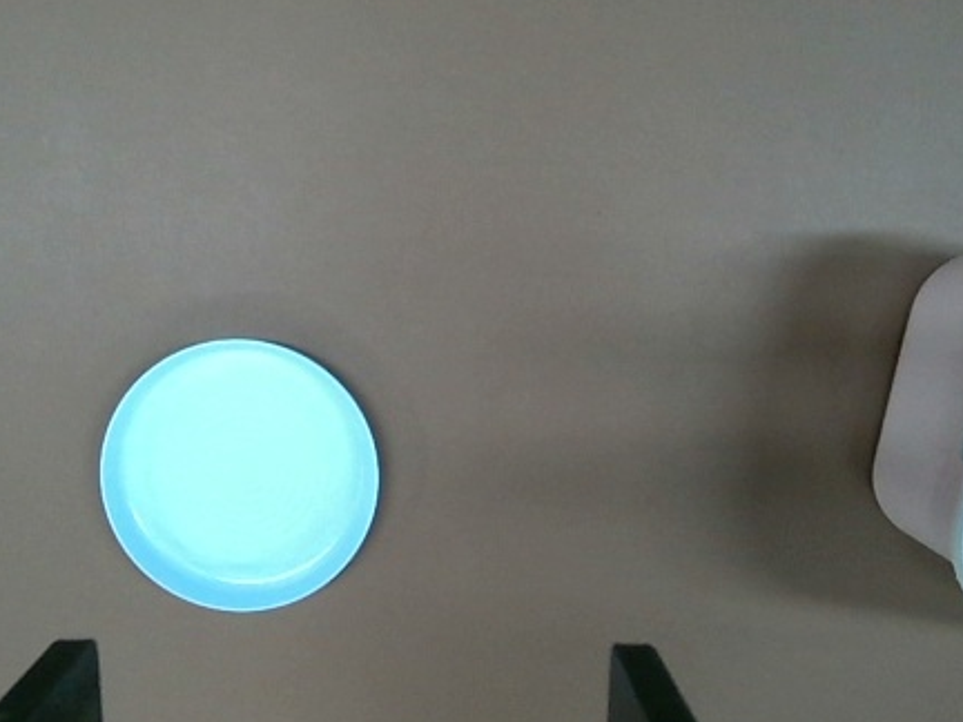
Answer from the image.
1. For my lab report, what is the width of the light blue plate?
around 18.7 cm
